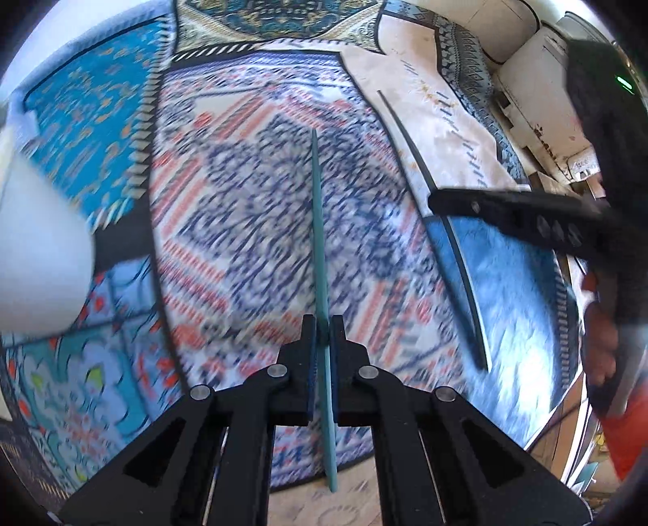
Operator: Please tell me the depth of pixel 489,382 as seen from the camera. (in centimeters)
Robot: about 15.5 cm
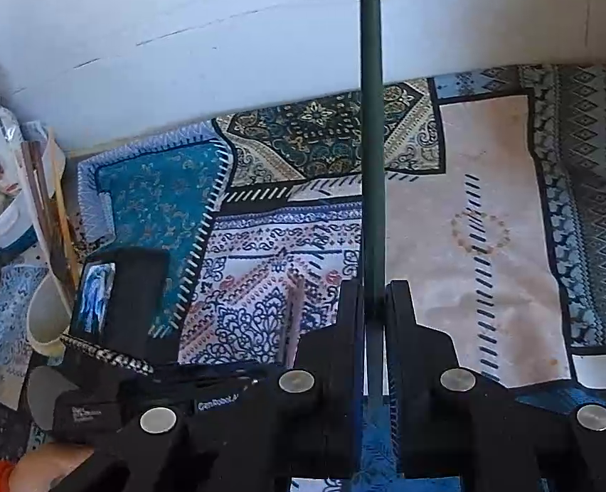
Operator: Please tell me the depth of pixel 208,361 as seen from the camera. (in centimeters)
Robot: about 38.6 cm
